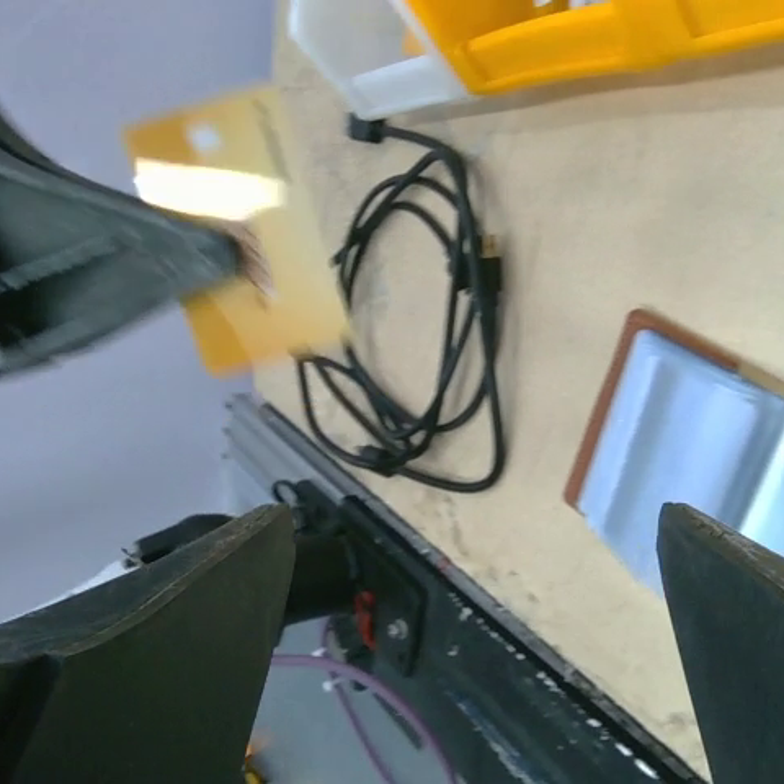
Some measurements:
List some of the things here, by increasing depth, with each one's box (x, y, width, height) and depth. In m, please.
- white plastic bin: [287, 0, 183, 119]; 0.422 m
- black cable: [297, 116, 209, 377]; 0.456 m

